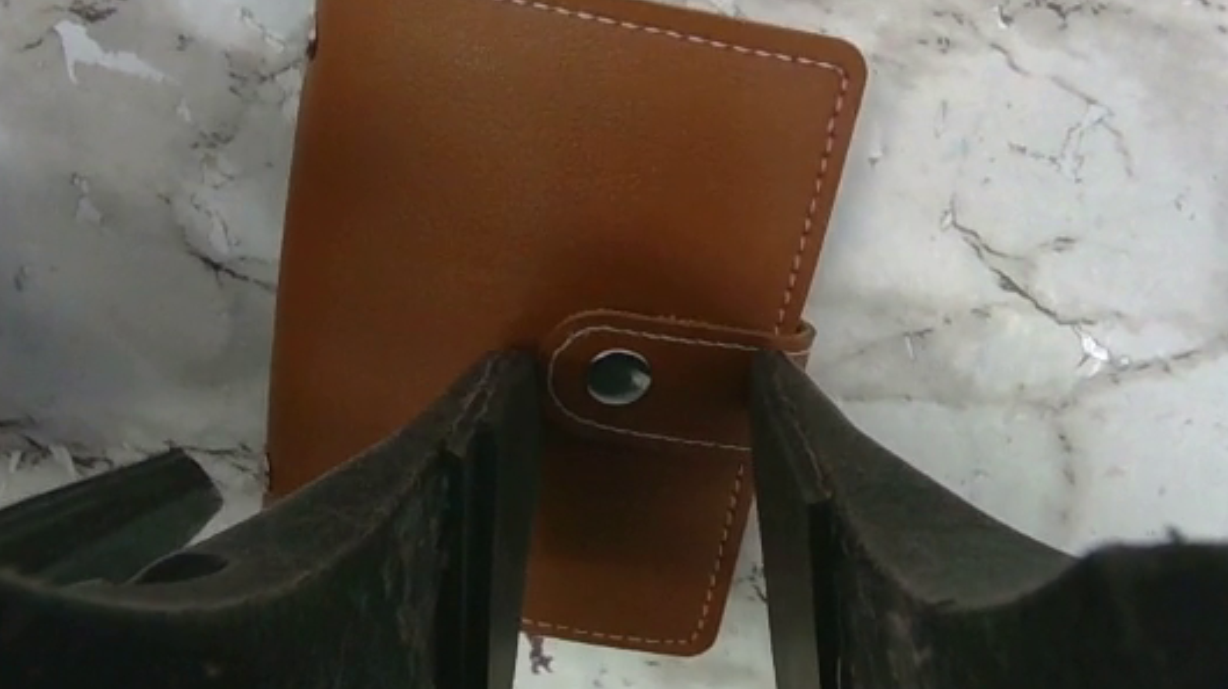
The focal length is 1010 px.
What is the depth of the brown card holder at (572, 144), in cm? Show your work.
Actual size ≈ 8.1 cm
Edges: (284, 248), (805, 355)
Apparent size = √((805 − 284)² + (355 − 248)²) = 532 px
Depth = focal length × actual size ÷ apparent size = 1010 × 8.1 ÷ 532 = 15.4 cm
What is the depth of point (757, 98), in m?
0.14
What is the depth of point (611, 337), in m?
0.15
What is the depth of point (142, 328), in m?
0.17
